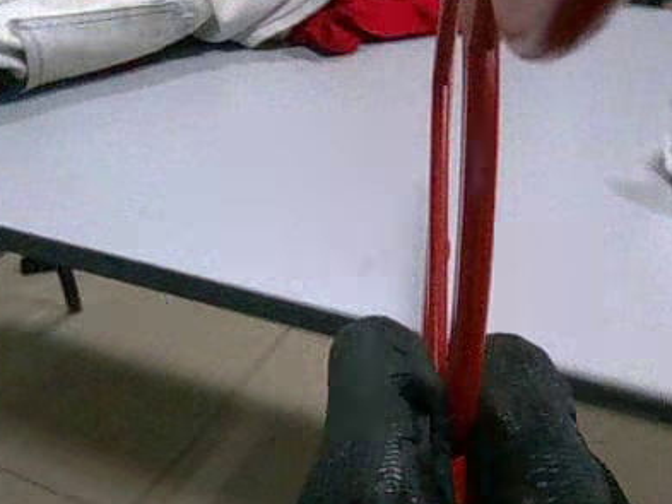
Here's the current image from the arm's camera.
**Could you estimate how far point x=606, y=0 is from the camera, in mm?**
From the viewpoint of this photo, point x=606, y=0 is 55 mm away.

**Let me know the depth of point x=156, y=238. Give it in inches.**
Point x=156, y=238 has a depth from the camera of 13 in.

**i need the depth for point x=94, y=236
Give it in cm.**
Measured from the camera, point x=94, y=236 is 33 cm away.

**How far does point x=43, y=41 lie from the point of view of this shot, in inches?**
From where the picture was taken, point x=43, y=41 is about 20 in away.

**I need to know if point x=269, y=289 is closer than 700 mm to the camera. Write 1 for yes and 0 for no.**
1

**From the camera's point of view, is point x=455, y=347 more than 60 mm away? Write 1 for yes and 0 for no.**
1

